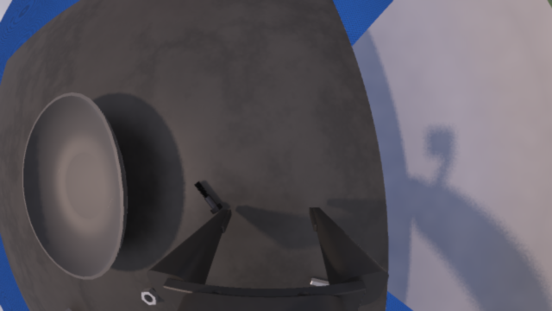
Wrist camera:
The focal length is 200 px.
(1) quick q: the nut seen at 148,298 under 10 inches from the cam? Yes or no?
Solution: yes
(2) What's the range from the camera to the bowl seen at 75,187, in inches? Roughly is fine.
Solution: 5 inches
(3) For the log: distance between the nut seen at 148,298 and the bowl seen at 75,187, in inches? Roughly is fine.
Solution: 5 inches
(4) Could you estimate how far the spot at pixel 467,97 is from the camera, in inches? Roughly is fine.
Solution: 9 inches
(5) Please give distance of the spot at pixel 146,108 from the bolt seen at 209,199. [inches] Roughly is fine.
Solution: 4 inches
